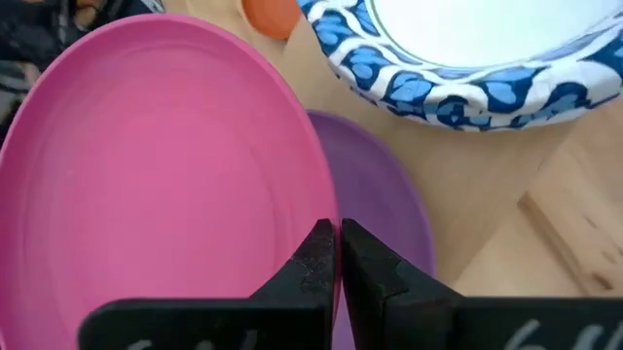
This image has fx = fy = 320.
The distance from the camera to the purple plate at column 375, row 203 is 20 cm.
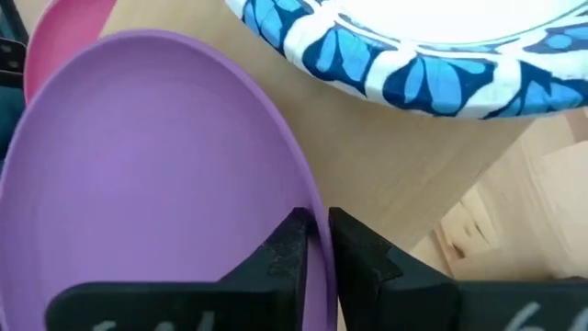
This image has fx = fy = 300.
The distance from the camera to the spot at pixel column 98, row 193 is 16 cm.
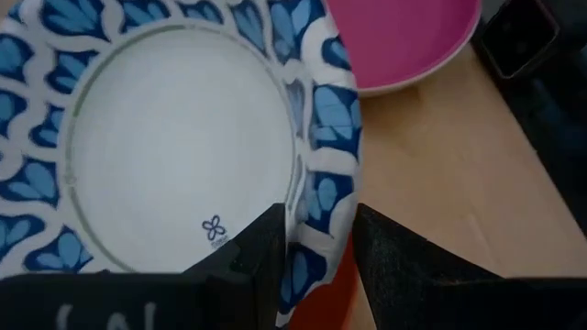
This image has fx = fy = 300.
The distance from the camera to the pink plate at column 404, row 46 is 22 cm.
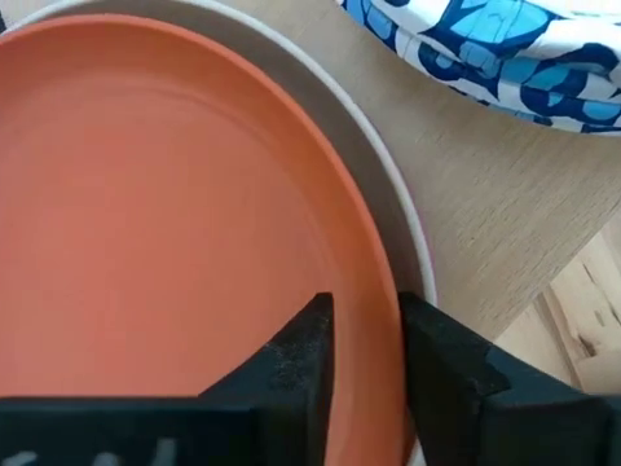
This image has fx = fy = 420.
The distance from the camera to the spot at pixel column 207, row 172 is 13 cm.
